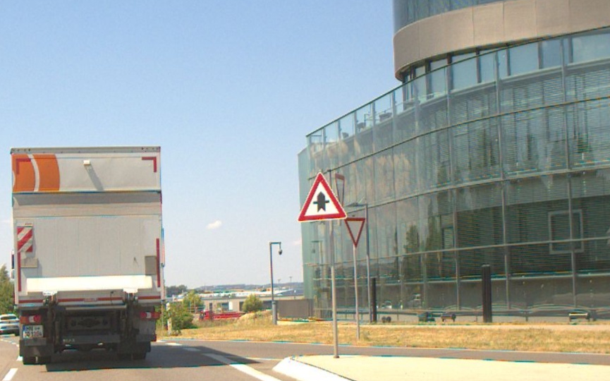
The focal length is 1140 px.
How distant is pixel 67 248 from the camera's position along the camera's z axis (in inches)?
726

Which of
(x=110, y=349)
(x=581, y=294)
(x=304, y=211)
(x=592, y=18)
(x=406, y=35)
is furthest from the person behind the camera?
(x=406, y=35)

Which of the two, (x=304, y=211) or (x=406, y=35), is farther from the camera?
(x=406, y=35)

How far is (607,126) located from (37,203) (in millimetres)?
24694

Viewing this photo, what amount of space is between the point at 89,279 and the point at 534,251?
2424cm

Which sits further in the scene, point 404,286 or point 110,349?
point 404,286

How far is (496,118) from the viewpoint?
134ft

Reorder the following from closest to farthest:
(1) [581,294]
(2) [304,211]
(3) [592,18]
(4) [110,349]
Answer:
(2) [304,211] < (4) [110,349] < (1) [581,294] < (3) [592,18]

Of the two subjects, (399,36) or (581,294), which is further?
(399,36)

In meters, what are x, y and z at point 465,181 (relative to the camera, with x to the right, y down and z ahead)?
(5.94, -0.29, 43.38)

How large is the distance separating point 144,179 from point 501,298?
82.4 feet

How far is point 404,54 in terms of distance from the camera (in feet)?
171

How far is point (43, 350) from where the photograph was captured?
2045 centimetres

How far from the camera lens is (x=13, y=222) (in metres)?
18.1

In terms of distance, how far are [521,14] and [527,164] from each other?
31.4 ft

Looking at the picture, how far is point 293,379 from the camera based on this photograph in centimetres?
1652

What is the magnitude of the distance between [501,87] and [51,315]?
26.1 m

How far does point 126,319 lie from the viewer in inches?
735

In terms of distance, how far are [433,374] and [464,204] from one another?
1116 inches

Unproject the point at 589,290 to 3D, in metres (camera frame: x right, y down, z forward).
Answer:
(9.47, 3.22, 39.12)

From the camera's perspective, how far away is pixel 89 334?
18.9 m

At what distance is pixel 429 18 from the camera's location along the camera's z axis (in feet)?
165

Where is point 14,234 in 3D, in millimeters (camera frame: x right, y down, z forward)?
(-4708, 669, 18139)
